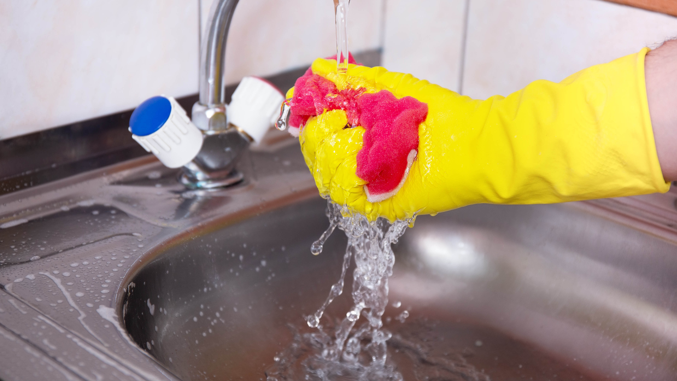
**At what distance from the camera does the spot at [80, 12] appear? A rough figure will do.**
Approx. 723 mm.

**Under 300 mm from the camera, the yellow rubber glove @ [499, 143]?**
No.

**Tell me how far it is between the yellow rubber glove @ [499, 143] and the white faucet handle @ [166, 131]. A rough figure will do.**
Approx. 265 mm.

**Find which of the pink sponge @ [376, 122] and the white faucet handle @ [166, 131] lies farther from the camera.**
The white faucet handle.

